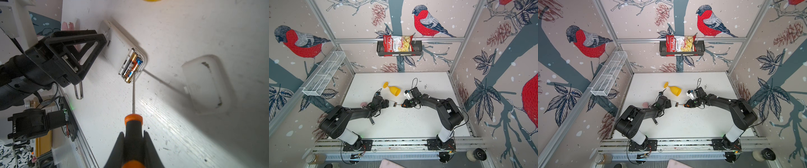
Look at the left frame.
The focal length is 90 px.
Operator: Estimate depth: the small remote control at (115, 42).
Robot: 165 mm.
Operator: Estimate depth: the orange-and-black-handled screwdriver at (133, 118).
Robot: 89 mm.
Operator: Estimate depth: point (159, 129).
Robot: 136 mm.
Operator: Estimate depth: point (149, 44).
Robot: 141 mm.
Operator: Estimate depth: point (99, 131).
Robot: 249 mm.
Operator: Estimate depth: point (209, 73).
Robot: 90 mm.
